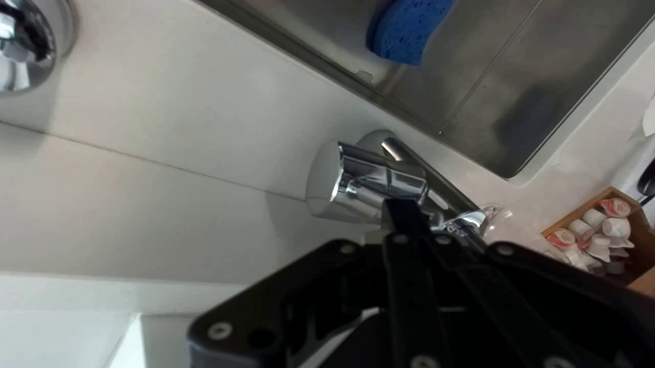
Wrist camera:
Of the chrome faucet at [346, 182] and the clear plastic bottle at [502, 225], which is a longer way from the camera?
the clear plastic bottle
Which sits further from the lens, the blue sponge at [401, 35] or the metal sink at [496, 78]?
the metal sink
